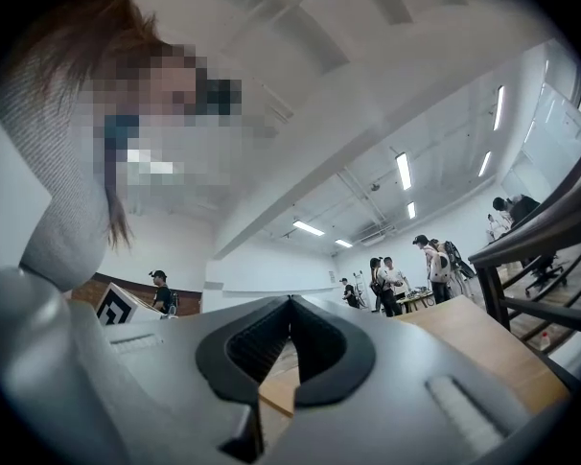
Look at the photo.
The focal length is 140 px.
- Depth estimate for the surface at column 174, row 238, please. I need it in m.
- 2.25 meters
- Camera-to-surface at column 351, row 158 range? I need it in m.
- 1.04 meters
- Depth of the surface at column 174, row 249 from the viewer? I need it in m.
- 2.18 meters
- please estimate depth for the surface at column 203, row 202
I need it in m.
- 2.51 meters
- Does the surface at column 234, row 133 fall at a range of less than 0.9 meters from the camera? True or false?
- false
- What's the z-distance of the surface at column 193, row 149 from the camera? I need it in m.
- 1.70 meters
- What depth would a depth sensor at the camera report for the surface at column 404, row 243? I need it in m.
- 3.76 meters
